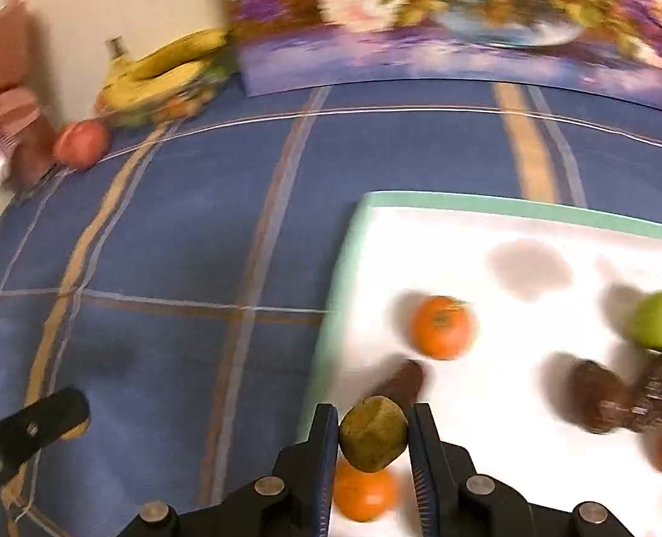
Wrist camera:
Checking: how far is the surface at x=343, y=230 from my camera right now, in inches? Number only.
10.6
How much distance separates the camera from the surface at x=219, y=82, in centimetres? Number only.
44.3
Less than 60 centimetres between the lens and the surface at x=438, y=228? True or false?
True.
